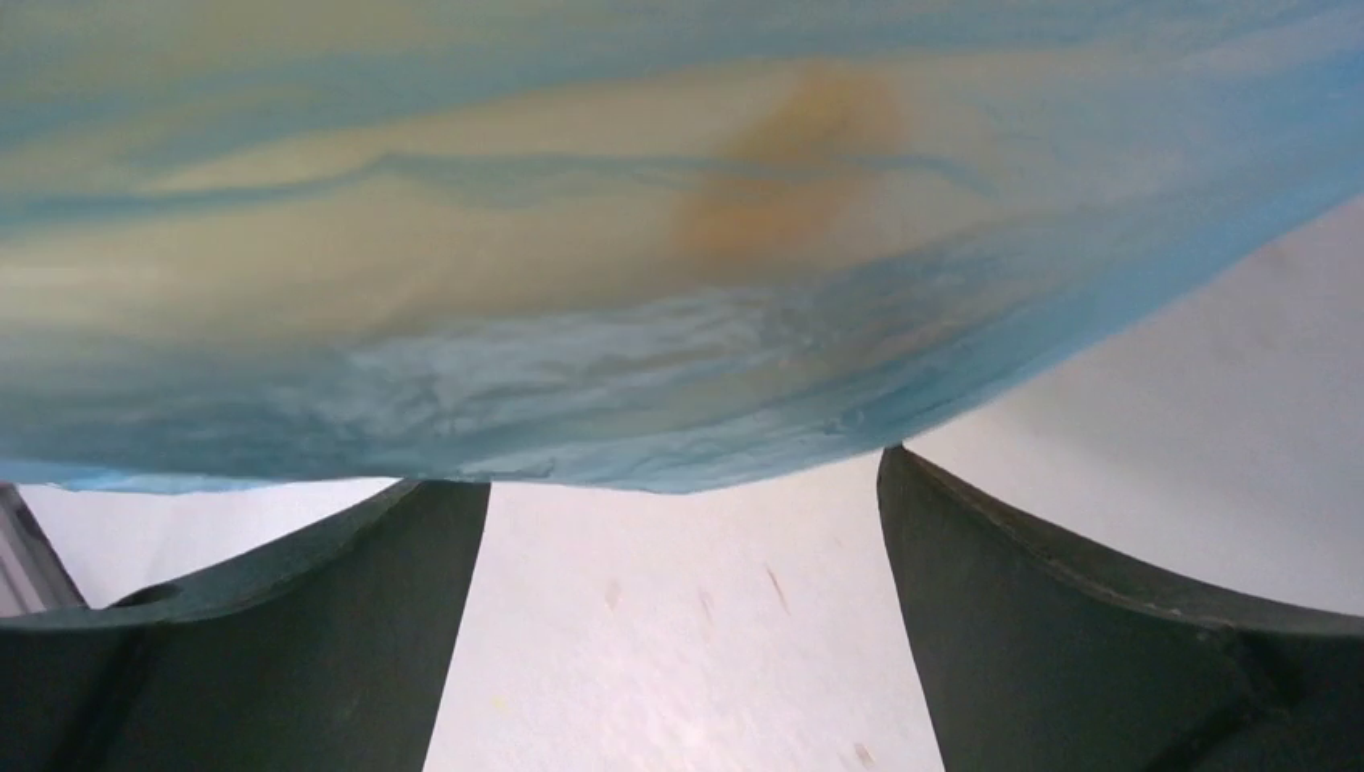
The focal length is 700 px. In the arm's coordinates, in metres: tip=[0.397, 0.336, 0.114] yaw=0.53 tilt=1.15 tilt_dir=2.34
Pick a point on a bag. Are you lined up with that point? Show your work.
Bag: at (650, 245)
Spot straight below the gripper: (820, 486)
Error right in the picture ≈ -0.032 m
Error up in the picture ≈ 0.071 m
Picture right, in the arm's axes = (cos(yaw), sin(yaw)) = (cos(0.53), sin(0.53)) = (0.863, 0.506)
Picture up, in the arm's axes = (-sin(yaw), cos(yaw)) = (-0.506, 0.863)
Move = error right × picture right + error up × picture up = -0.032 × (0.863, 0.506) + 0.071 × (-0.506, 0.863) = (-0.064, 0.045) m
Goal = tip + move = (0.397, 0.336) + (-0.064, 0.045) = (0.333, 0.381) m
Length of the move = √((-0.064)² + 0.045²) = 0.078 m
Lined up (within 0.02 m)? 0.078 ≥ 0.02, so no
